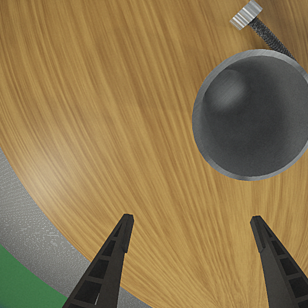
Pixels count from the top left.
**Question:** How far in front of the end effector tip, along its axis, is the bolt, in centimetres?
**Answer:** 8.4 centimetres

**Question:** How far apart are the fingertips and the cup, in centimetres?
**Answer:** 9.9 centimetres

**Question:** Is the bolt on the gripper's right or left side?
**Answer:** right

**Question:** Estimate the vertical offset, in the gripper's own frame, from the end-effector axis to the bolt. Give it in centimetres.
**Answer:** 10.8 centimetres up

